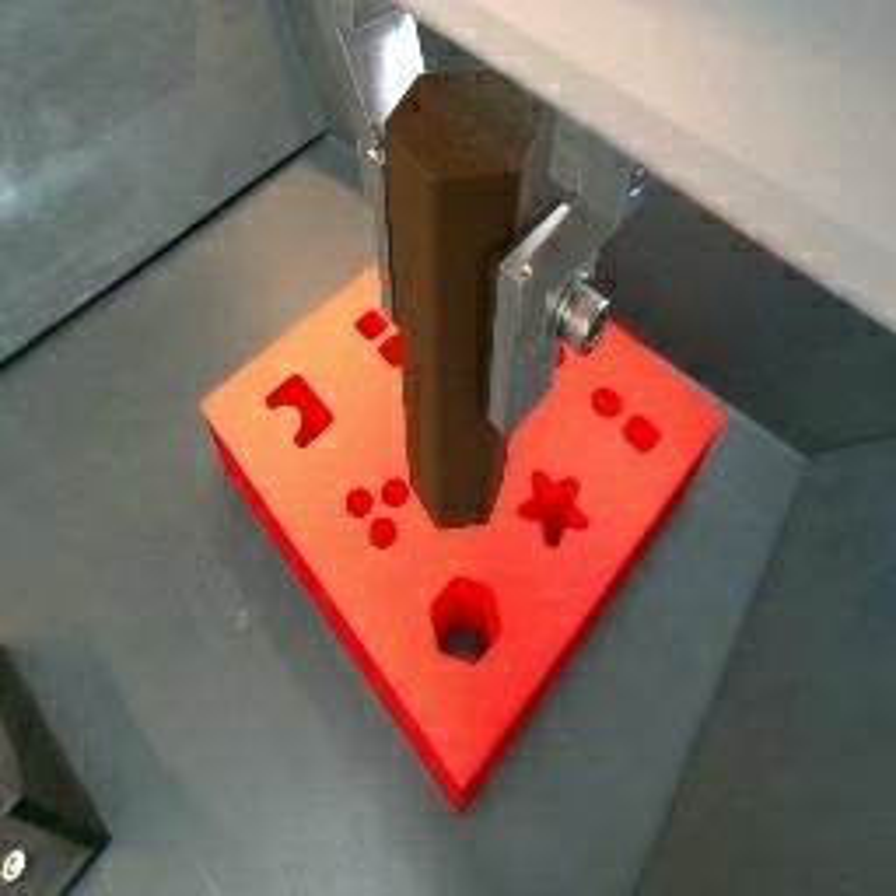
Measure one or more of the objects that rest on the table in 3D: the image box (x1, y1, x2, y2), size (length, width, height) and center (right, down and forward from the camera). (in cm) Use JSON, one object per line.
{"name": "red block with holes", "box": [203, 273, 721, 808], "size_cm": [23.1, 22.9, 5.1], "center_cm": [0.6, 0.1, 35.1]}

